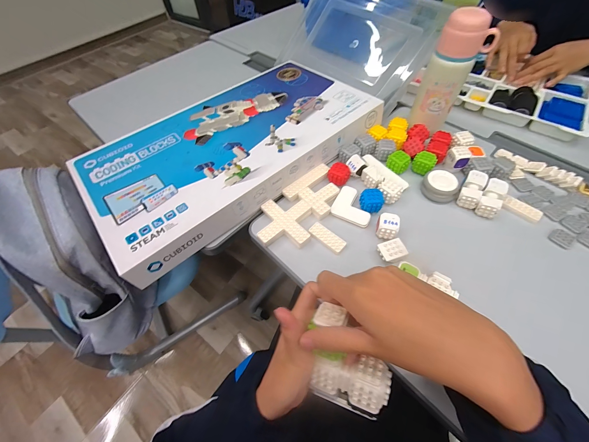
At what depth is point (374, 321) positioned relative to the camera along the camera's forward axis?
177 mm

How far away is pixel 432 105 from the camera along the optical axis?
0.48 metres

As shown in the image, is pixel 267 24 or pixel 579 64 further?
pixel 267 24

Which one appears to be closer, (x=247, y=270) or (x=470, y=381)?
(x=470, y=381)

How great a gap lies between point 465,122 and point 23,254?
2.940 ft

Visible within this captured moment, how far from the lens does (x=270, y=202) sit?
44.5 centimetres

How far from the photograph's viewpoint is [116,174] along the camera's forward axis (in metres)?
0.45

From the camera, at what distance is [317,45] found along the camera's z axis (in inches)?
27.43

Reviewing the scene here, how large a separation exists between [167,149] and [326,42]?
51.9 cm

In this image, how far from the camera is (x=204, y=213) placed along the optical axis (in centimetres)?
38.2

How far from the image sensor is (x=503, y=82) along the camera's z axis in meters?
0.62

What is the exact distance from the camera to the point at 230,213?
1.332ft

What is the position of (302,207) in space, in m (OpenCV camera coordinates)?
(0.014, -0.023, 0.436)

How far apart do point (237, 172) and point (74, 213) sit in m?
0.27

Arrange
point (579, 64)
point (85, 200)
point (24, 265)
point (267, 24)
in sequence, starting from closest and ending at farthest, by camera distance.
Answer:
point (24, 265), point (85, 200), point (579, 64), point (267, 24)

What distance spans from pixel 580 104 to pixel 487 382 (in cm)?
75.2

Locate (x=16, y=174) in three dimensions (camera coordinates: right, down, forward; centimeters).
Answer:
(-46.2, -7.7, 41.9)

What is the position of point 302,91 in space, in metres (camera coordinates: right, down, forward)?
(0.018, -0.288, 0.561)

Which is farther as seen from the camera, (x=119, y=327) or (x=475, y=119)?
(x=475, y=119)

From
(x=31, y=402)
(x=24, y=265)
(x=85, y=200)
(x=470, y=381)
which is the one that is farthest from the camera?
(x=31, y=402)

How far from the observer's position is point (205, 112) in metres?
0.54

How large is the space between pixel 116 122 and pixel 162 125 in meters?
0.36

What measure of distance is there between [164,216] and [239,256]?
0.69 meters
